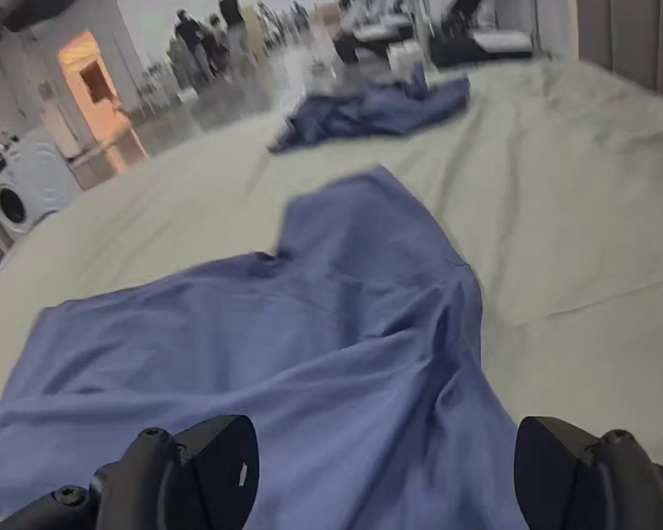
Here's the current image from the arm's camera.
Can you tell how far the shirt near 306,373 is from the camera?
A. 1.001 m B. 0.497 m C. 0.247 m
C.
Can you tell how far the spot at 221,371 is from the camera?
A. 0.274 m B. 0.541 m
A.
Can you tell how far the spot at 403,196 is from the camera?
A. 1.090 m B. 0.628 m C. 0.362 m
C.
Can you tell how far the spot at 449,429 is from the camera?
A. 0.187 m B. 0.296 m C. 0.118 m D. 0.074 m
A.
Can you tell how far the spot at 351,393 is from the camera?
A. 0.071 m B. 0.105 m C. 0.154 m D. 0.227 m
D.
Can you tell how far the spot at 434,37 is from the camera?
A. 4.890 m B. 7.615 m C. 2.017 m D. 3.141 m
C.
